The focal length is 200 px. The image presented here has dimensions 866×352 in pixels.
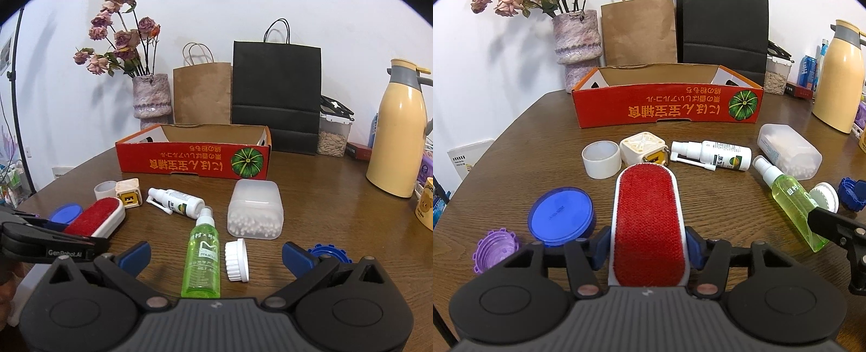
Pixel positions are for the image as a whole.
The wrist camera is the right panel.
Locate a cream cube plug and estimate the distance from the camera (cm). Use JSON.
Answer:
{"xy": [645, 148], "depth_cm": 21.3}

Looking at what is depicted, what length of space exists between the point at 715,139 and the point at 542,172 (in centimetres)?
24.9

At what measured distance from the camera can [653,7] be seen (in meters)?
0.408

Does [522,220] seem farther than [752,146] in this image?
No

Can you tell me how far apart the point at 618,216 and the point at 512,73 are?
72.6 cm

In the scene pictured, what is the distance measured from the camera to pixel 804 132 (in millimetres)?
326

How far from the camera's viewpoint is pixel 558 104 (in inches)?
17.88

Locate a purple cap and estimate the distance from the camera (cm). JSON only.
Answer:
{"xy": [496, 251], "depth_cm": 12.6}

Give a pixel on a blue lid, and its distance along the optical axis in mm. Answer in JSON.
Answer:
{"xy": [561, 214], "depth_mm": 163}

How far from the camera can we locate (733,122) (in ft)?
1.106

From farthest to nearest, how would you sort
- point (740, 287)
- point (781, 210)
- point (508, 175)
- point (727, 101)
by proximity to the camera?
point (727, 101), point (508, 175), point (781, 210), point (740, 287)

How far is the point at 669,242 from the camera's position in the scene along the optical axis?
0.128 metres

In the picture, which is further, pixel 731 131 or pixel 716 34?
pixel 716 34

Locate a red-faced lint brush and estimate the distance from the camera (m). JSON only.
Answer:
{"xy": [648, 216], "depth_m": 0.142}

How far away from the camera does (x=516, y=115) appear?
0.642 meters

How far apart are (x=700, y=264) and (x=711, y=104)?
27.9cm

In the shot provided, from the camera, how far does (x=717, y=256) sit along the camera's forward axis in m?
0.082

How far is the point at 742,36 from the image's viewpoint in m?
0.412

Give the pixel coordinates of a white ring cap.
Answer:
(602, 159)

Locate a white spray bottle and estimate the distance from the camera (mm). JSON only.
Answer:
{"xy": [715, 155], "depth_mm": 223}

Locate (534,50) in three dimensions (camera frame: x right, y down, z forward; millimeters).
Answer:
(-376, -416, 501)

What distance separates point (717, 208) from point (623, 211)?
3.82 inches

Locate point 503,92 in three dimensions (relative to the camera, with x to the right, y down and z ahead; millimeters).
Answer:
(-550, -318, 574)
